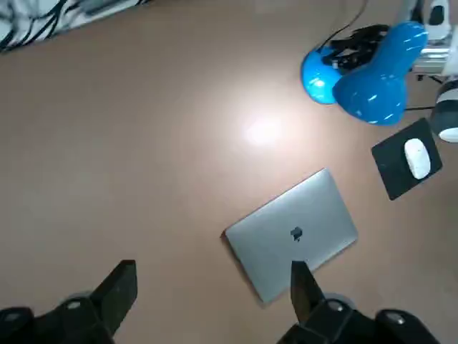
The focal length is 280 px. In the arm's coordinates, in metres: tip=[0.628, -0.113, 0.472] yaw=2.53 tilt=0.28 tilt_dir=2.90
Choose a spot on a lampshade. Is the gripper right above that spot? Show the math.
Lampshade: pixel (371, 92)
Spot straight below the gripper: (175, 193)
Gap right in the picture: about 0.266 m
Gap up in the picture: about 0.162 m
Picture right, in the arm's axes = (cos(yaw), sin(yaw)) = (cos(2.53), sin(2.53)) = (-0.819, 0.574)
Picture up, in the arm's axes = (-sin(yaw), cos(yaw)) = (-0.574, -0.819)
Move = gap right * picture right + gap up * picture up = 0.266 * (-0.819, 0.574) + 0.162 * (-0.574, -0.819) = (-0.311, 0.020) m
Goal = tip + move = (0.628, -0.113) + (-0.311, 0.020) = (0.317, -0.093) m
Length of the move = sqrt((-0.311)^2 + 0.020^2) = 0.312 m
Lined up (within 0.02 m)? 0.312 >= 0.02, so no
